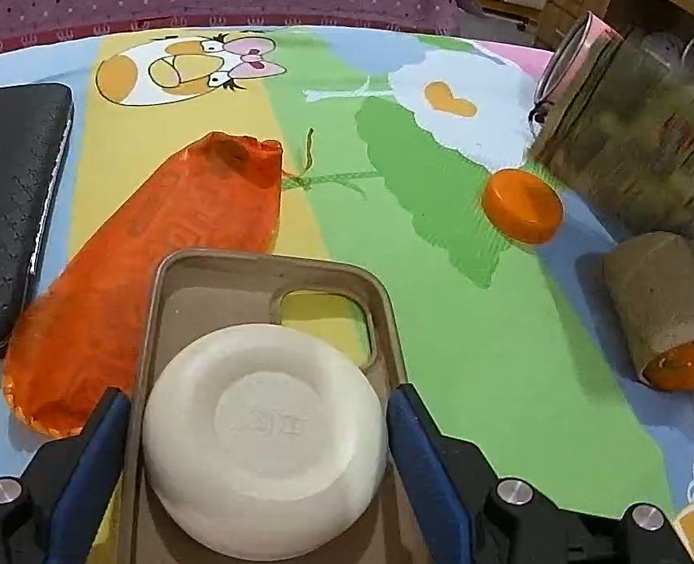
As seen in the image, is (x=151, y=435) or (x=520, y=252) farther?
(x=520, y=252)

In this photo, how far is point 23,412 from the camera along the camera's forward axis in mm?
111

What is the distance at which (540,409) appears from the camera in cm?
15.4

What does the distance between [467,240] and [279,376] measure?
11.7 centimetres

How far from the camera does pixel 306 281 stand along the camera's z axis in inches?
6.43

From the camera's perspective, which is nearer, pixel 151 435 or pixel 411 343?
pixel 151 435

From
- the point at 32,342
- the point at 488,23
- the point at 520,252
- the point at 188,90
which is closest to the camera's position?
the point at 32,342

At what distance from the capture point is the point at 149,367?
12.3 centimetres

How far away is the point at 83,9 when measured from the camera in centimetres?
72.4

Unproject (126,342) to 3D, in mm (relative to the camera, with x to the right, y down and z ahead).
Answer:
(-62, 18, 130)

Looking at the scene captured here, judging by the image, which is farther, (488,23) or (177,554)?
(488,23)

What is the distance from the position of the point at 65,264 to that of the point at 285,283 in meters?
0.079

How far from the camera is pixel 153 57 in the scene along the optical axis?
24.4 centimetres

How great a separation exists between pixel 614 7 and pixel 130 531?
2173 millimetres

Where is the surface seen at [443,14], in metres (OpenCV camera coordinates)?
(0.224, -0.553, 0.915)

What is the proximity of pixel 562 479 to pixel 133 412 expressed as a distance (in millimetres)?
130

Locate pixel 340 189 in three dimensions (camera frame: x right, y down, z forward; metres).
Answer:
(-0.002, -0.039, 0.207)

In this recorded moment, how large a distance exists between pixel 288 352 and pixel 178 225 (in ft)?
0.221

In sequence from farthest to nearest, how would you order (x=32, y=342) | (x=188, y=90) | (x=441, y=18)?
(x=441, y=18) → (x=188, y=90) → (x=32, y=342)

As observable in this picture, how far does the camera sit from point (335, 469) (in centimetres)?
10.1

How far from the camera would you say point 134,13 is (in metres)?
0.766

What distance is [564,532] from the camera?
6.9 cm
